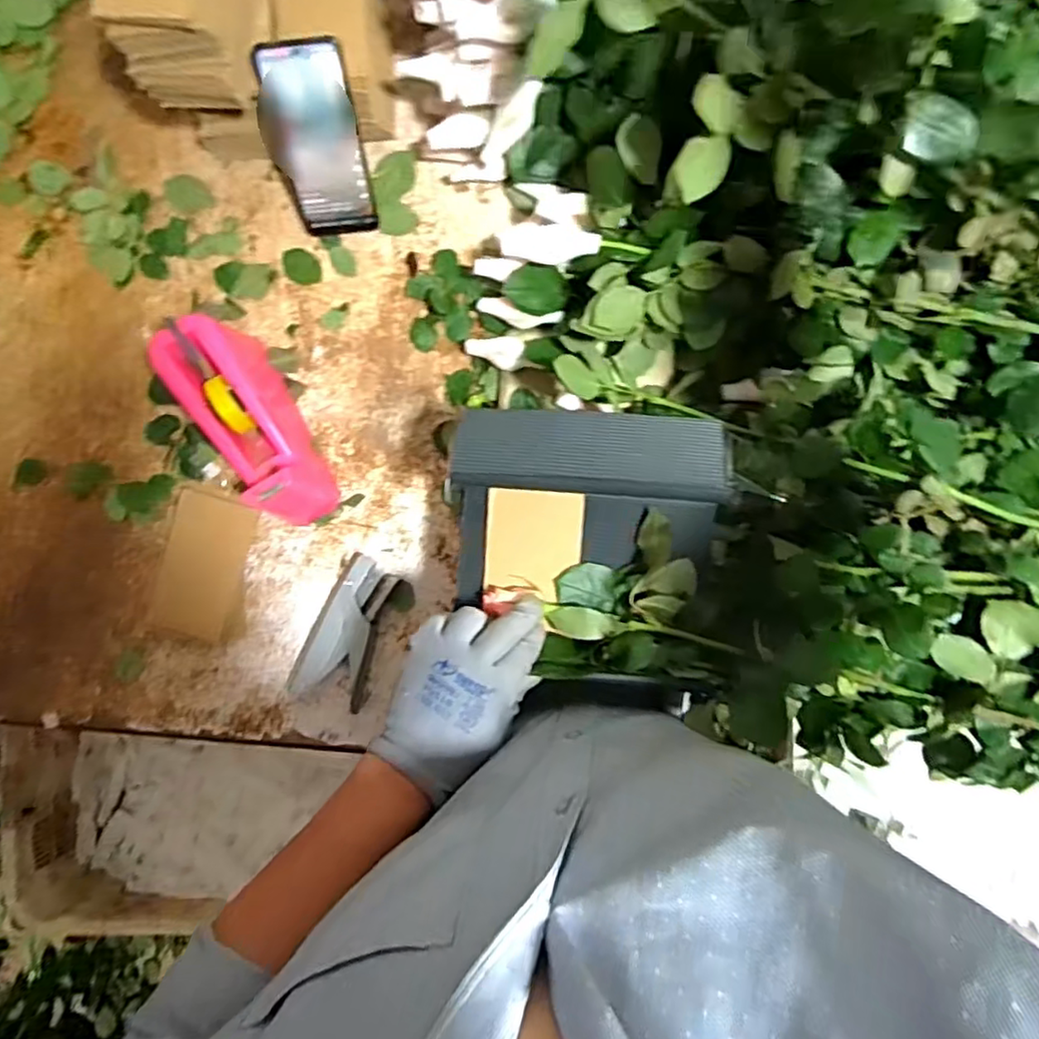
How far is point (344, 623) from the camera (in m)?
0.647
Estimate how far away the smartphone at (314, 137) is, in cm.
62.8
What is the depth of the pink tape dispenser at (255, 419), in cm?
63.3
